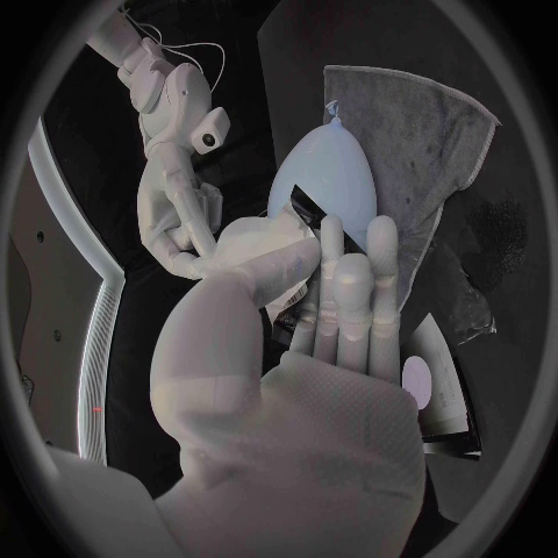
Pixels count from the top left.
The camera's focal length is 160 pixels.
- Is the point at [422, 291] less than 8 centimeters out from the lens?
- No
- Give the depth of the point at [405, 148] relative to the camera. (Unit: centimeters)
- 13.8 centimeters
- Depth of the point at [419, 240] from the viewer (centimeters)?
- 16.5 centimeters
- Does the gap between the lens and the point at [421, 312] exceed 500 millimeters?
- No
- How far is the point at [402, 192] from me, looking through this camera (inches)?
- 6.7 inches
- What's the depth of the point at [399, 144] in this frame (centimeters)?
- 14.5 centimeters
